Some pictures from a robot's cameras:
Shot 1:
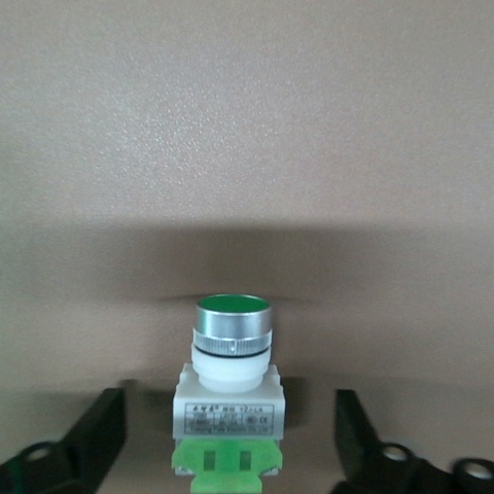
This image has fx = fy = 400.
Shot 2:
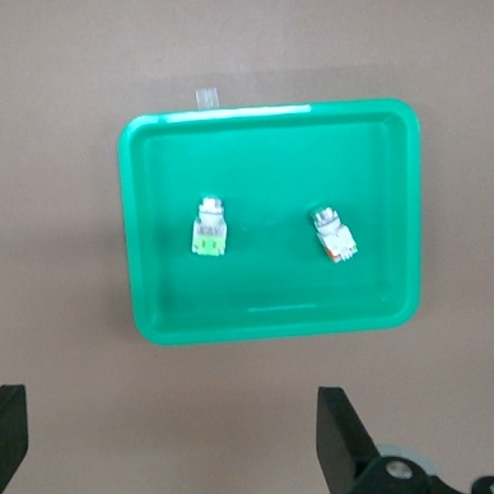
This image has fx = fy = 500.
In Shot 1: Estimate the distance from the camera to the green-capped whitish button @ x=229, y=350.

The camera is 13.4 cm from the green-capped whitish button @ x=229, y=350.

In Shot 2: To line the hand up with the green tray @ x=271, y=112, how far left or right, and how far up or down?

8.2 cm to the right and 13.7 cm up, then it's aligned.

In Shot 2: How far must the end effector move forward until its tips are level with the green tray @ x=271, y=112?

About 38.9 cm, forward only.

